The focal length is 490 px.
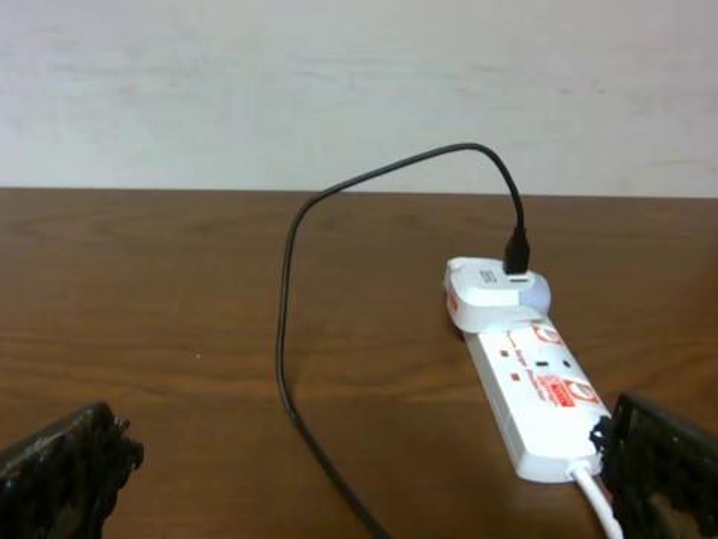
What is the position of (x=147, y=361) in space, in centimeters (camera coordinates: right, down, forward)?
(-15.1, 6.6, 34.3)

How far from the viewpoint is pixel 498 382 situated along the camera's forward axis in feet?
1.005

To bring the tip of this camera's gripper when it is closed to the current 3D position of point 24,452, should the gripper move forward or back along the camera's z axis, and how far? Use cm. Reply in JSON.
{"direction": "back", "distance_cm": 2.2}

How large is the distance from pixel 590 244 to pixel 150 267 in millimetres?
447

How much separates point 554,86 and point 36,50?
0.591 meters

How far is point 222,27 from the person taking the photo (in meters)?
0.523

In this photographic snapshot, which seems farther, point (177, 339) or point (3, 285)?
point (3, 285)

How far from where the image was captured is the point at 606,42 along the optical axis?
56.0 centimetres

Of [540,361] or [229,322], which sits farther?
[229,322]

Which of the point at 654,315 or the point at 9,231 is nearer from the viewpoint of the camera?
the point at 654,315

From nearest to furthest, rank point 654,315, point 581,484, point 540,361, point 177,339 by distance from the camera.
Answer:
point 581,484, point 540,361, point 177,339, point 654,315

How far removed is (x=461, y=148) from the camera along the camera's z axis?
1.984 feet

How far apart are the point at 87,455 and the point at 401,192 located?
55.1 centimetres

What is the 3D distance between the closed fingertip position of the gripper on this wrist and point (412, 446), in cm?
20.9

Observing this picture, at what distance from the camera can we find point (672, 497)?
0.227 ft

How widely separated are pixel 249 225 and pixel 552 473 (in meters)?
0.378

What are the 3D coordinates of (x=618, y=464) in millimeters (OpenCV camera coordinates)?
(45, 34, 85)

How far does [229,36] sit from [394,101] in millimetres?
199

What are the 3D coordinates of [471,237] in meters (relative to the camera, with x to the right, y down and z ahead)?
(0.118, -0.034, 0.511)

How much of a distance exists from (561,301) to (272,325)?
25.0cm

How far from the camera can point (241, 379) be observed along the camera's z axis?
33.1 cm

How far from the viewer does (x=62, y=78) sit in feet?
1.761

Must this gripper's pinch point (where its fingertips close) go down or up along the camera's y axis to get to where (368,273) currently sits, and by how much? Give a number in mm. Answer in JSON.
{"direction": "up", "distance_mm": 31}

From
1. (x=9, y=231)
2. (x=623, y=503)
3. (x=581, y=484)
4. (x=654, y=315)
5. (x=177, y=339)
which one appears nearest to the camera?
(x=623, y=503)

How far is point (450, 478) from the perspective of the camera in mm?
271

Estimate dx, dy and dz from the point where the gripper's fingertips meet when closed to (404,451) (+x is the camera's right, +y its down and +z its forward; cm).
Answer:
(2.8, 7.2, 19.1)

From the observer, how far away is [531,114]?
59.7 centimetres
